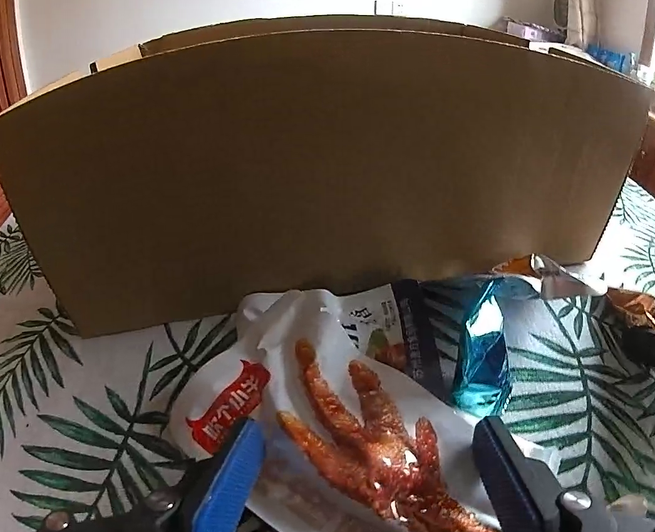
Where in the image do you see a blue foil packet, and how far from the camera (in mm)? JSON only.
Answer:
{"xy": [481, 360], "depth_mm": 116}

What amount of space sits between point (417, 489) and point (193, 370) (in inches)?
4.13

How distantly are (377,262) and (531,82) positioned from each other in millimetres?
105

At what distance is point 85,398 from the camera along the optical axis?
0.142m

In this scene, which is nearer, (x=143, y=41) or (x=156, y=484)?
(x=156, y=484)

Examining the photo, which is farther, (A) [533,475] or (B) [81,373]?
(B) [81,373]

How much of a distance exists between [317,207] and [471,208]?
0.226 ft

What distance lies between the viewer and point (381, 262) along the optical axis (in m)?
0.176

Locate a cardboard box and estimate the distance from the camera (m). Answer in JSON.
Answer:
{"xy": [309, 172], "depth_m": 0.139}

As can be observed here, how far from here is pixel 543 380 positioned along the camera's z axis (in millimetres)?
141

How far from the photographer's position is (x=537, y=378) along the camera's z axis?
14.2 centimetres

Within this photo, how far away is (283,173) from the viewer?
5.42 inches

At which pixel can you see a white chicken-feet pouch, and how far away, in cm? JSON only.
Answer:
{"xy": [346, 421], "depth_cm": 11.1}

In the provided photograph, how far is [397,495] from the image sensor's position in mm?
94

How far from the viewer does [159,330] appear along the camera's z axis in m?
0.173

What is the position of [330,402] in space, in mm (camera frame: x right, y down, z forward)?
(0, 43, 117)

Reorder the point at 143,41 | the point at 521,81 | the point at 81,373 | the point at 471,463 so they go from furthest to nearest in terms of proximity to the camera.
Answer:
the point at 143,41
the point at 81,373
the point at 521,81
the point at 471,463

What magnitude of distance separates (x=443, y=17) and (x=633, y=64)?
985mm

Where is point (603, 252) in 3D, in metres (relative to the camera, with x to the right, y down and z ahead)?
(0.187, -0.016, 0.215)

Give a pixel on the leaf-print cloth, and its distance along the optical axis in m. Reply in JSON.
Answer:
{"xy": [58, 409], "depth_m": 0.137}

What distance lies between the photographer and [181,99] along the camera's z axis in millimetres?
112
